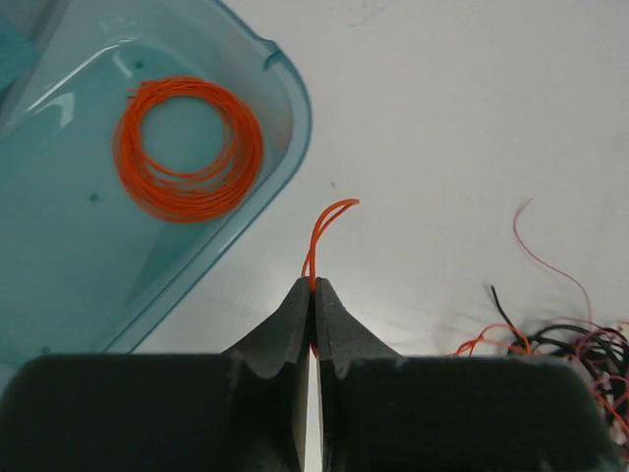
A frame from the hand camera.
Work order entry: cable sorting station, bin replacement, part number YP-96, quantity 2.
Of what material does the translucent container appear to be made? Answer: The container appears to be made of plastic.
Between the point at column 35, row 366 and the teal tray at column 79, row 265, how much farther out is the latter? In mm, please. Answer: The depth of the teal tray at column 79, row 265 minus the depth of the point at column 35, row 366 comes out to 296 millimetres.
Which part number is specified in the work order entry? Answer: The specified part number is YP-96.
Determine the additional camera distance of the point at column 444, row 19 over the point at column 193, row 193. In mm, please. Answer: Behind the point at column 193, row 193, at a greater camera distance, sits the point at column 444, row 19, by 77 millimetres.
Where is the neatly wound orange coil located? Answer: The orange coil is inside the translucent teal container.
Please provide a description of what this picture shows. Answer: A dark gripper holds a looped orange strand above a pale surface, with a translucent teal container holding an orange coil at the upper left and a tangle of black and reddish strands at the lower right.
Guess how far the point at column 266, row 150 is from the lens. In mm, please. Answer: The range from the camera to the point at column 266, row 150 is 368 millimetres.
